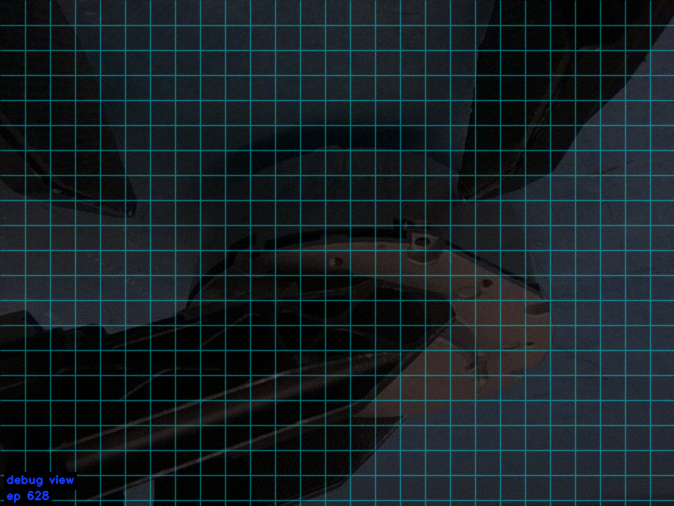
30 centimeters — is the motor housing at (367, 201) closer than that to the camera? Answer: yes
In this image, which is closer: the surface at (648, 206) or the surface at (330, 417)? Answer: the surface at (330, 417)
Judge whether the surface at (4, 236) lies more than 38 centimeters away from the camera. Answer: no
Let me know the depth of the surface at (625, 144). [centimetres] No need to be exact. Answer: 12 centimeters
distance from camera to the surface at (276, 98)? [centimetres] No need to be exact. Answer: 12 centimeters
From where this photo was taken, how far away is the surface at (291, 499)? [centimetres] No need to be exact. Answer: 13 centimeters
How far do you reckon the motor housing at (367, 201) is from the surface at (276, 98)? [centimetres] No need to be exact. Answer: 4 centimeters
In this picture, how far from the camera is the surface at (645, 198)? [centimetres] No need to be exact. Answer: 14 centimeters
